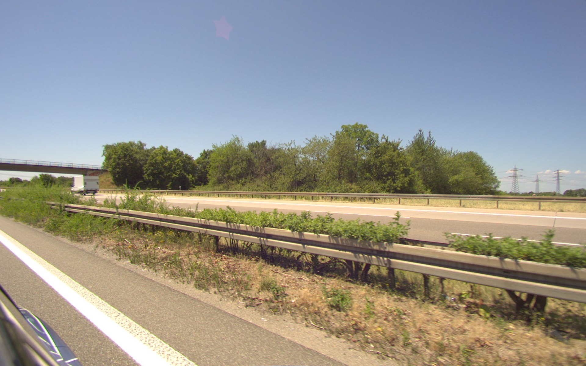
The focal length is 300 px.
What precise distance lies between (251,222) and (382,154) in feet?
130

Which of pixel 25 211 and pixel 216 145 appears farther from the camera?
pixel 216 145

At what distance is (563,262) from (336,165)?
37.5 m

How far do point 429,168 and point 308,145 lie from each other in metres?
29.3

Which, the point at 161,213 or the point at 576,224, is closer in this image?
the point at 161,213

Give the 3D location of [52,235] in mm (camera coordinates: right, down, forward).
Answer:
(-7269, 1598, 9384)

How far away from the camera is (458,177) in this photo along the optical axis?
60550 mm

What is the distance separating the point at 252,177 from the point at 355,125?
18615 millimetres

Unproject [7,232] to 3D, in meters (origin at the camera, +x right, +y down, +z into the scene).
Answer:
(-9.16, 1.60, 9.94)

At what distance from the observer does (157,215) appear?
768cm

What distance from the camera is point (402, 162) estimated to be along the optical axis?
49187 mm

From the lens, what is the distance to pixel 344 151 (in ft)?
134

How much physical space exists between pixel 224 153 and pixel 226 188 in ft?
29.7

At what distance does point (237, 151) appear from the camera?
5332cm

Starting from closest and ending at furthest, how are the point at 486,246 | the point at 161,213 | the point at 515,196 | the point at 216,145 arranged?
the point at 486,246
the point at 161,213
the point at 515,196
the point at 216,145

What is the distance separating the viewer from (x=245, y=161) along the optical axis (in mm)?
50422

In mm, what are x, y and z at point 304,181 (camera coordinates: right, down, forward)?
(2231, -58, 42027)

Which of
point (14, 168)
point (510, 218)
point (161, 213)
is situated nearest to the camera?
point (161, 213)

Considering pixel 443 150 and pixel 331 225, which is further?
pixel 443 150

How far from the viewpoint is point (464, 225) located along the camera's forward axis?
11025 mm

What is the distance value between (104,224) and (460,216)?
14.4 metres

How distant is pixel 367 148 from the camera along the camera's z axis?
4705 cm

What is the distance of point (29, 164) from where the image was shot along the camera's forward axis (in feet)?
253
